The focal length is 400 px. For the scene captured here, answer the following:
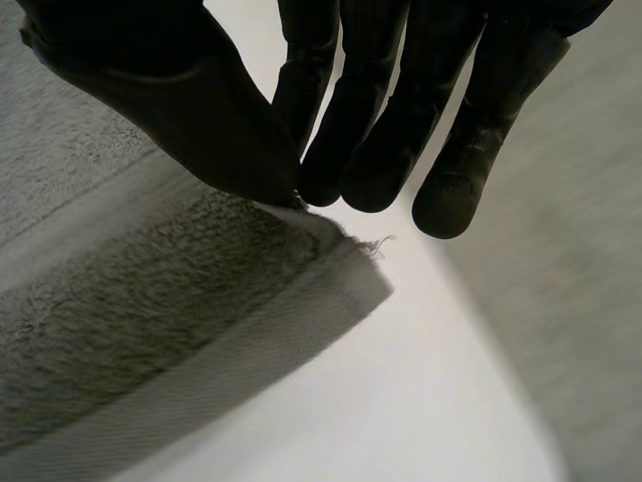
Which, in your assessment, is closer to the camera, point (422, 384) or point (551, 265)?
point (422, 384)

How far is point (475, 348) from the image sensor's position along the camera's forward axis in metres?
0.527

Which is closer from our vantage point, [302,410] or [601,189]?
[302,410]

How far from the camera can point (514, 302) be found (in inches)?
21.80

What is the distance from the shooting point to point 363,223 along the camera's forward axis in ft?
1.633

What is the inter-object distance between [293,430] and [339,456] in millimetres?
46

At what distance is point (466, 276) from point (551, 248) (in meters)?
0.121

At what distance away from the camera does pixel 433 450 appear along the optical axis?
37.5 cm

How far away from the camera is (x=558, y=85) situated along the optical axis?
0.480 metres

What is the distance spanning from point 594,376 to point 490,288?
0.537ft

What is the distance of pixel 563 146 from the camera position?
48.6 centimetres

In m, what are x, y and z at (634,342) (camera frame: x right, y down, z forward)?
(0.382, 0.127, 0.472)

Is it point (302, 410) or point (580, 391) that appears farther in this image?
point (580, 391)

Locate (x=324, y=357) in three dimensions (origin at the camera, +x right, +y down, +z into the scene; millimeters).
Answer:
(6, 105, 344)

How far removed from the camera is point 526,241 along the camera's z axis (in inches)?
20.92

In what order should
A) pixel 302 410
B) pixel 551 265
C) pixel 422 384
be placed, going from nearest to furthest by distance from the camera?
1. pixel 302 410
2. pixel 422 384
3. pixel 551 265

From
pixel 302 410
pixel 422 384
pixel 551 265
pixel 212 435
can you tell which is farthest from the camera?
pixel 551 265

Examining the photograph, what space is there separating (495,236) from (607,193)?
0.461 feet

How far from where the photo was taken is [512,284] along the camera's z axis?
1.811 ft

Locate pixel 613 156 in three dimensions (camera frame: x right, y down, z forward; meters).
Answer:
(0.345, -0.095, 0.456)

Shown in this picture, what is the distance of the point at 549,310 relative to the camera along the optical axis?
527 millimetres

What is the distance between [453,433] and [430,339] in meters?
0.101

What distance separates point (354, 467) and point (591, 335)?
377 mm
